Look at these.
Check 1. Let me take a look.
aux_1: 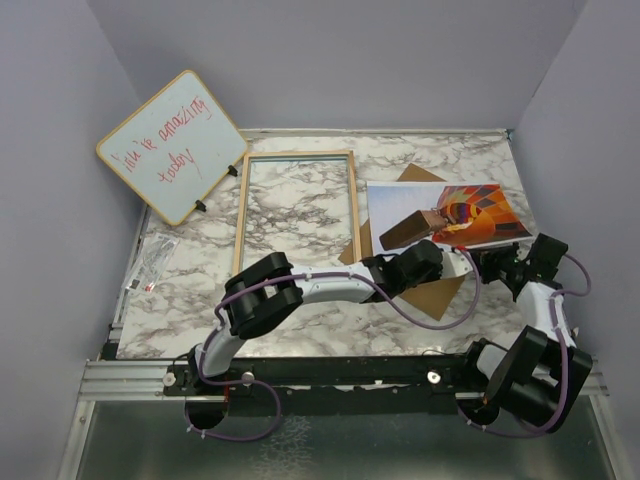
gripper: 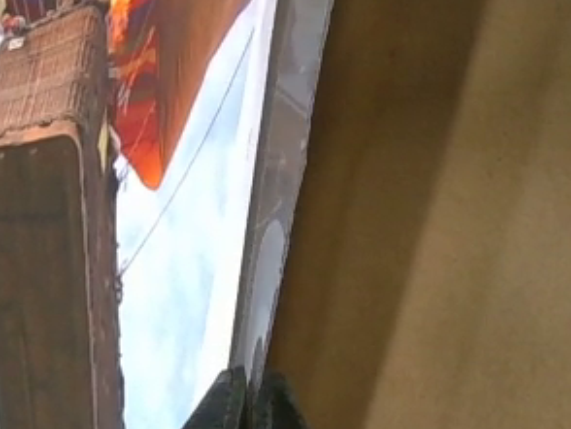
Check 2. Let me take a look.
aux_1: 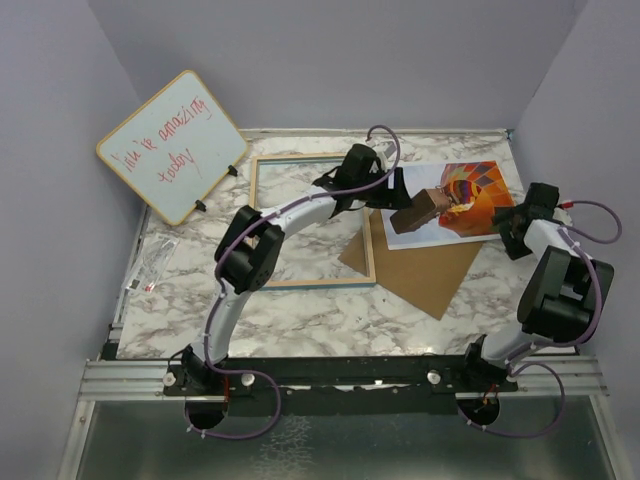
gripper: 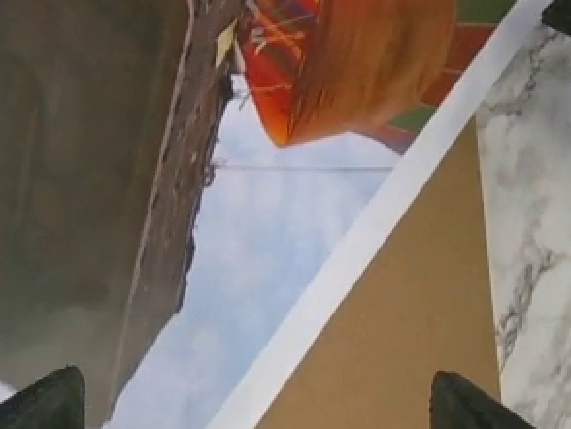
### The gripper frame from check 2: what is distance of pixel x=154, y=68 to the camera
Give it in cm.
27 centimeters.

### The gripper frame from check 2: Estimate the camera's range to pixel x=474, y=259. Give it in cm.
37 centimeters.

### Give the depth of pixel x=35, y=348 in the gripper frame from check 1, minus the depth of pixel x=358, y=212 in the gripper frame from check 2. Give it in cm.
-5 centimeters.

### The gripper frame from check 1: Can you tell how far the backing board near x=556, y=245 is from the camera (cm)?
20 centimeters.

